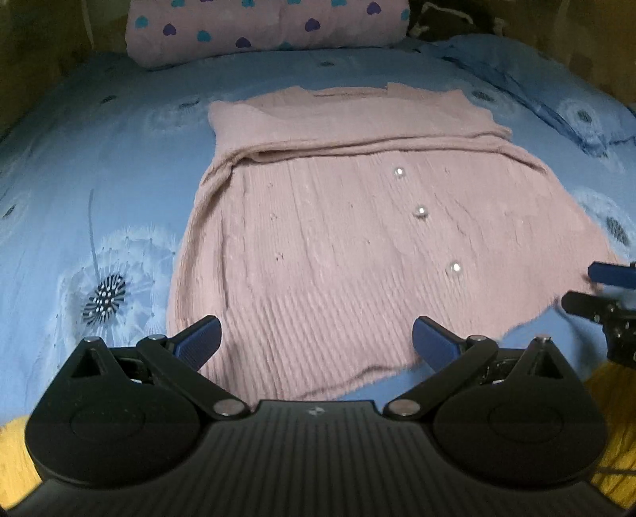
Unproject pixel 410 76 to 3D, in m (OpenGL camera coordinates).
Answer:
(0.205, 0.388, -0.560)

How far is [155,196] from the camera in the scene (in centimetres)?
29.2

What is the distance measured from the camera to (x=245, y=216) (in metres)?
0.259

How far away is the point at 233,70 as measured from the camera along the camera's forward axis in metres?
0.609

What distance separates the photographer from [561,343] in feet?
0.519

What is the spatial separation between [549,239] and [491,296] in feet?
0.380

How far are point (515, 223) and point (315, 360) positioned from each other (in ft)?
0.752

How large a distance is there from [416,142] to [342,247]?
0.193 meters

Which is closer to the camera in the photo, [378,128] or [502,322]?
[502,322]

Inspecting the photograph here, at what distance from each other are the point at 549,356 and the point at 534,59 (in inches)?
36.46

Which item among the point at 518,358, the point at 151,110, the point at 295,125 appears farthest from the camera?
the point at 151,110

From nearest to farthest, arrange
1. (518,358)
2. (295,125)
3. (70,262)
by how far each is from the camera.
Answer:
(518,358), (70,262), (295,125)

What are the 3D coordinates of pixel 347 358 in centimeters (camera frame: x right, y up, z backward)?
(1.7, -6.4, -16.5)

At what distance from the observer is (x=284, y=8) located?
1.980ft

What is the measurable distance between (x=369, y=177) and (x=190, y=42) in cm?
75.5

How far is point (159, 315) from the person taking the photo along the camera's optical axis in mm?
191

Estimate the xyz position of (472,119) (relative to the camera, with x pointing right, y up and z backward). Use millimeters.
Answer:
(232, 198, -375)

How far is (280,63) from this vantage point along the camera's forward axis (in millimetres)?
631

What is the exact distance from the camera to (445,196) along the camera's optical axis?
0.271 meters

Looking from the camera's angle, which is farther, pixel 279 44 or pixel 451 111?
pixel 279 44

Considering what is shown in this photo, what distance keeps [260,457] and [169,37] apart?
96.0cm

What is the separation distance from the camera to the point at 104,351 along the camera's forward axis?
0.074m

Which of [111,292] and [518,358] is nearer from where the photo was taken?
[518,358]
